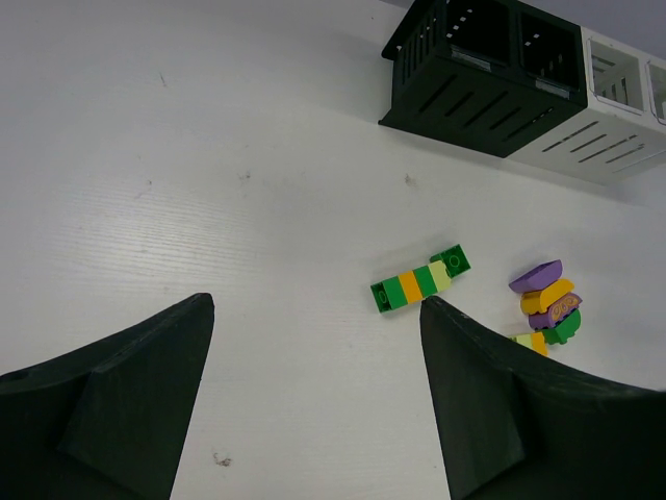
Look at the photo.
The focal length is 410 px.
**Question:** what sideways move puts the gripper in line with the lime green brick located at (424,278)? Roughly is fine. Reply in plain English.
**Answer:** It comes to 4 inches right.

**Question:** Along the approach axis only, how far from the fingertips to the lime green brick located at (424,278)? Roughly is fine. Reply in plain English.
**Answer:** That'd be 7 inches.

